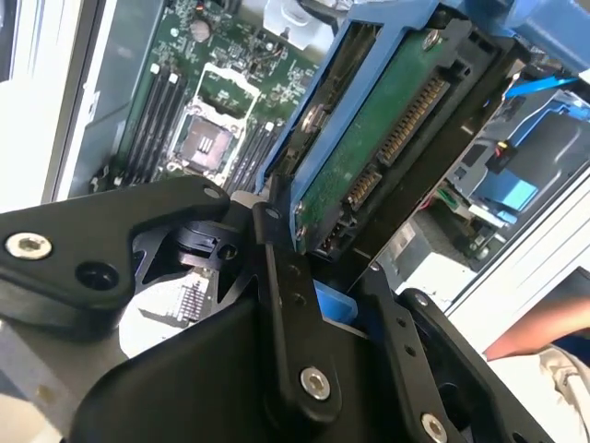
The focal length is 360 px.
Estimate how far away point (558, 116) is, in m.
0.366
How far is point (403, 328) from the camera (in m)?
0.091
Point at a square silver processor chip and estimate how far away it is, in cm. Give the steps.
Position in the image: (207, 140)
Endpoints: (194, 166), (215, 125)
Span in pixels = sqrt((215 - 194)^2 + (166 - 125)^2) = 46 px
True span ≈ 5.9 cm
Depth = focal length * true span / span in pixels = 360 * 5.9 / 46 = 46.2 cm
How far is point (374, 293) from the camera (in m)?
0.105
